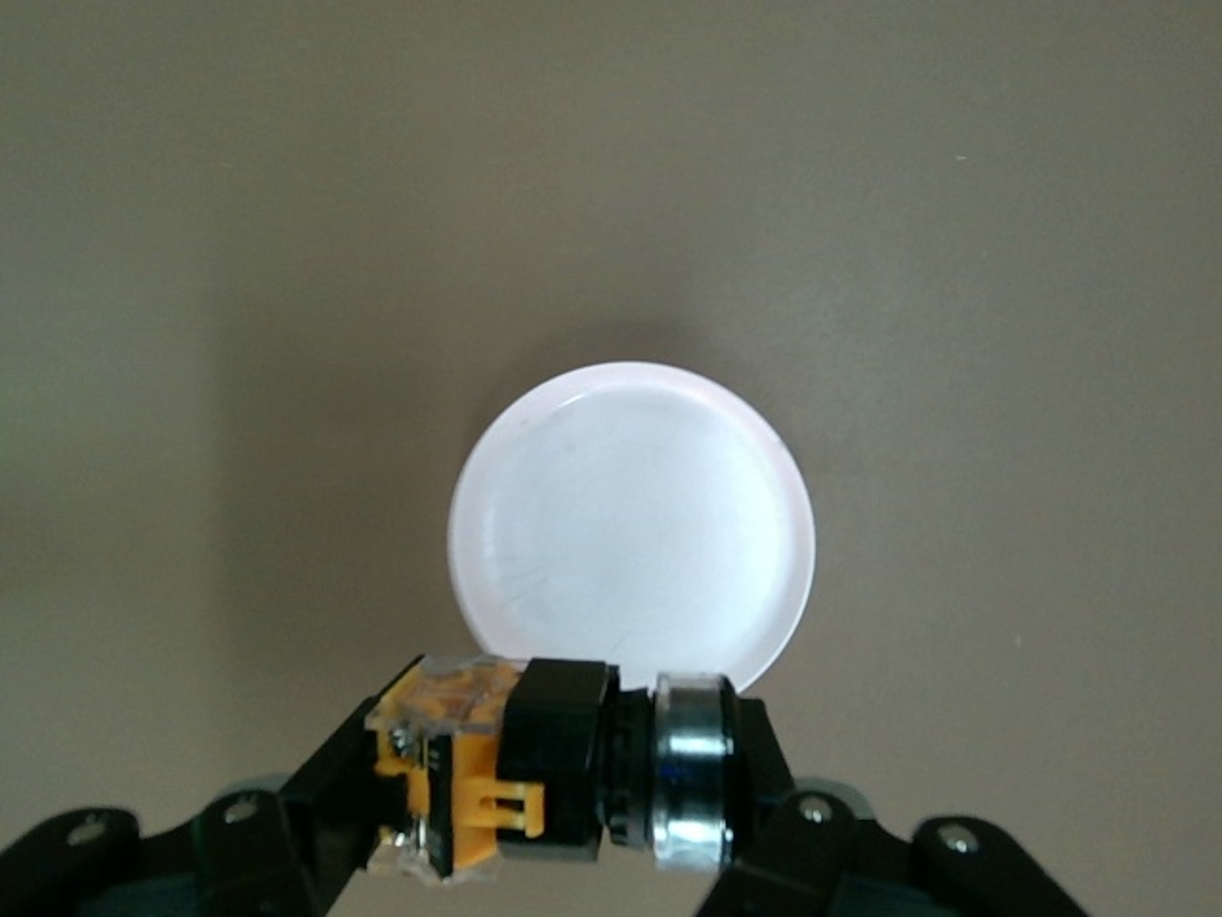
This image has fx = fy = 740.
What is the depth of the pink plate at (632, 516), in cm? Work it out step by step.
True size ≈ 18.7 cm
Edge pixels: (449, 525), (812, 525)
Apparent size = 812 − 449 = 363 px
Depth = focal length × true size / apparent size = 740 × 18.7 / 363 = 38.1 cm
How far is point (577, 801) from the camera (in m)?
0.12
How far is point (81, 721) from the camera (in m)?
0.45
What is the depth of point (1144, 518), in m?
0.36
